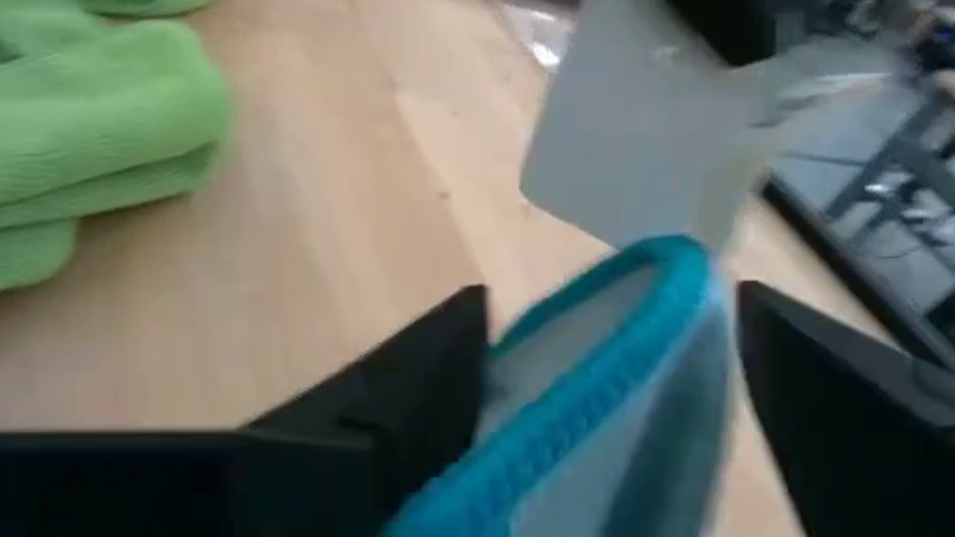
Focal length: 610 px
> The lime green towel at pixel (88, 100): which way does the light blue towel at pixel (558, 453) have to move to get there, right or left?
left
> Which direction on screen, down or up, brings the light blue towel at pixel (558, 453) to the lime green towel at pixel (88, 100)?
up
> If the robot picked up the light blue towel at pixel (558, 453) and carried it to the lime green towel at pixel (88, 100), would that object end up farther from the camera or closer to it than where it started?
farther
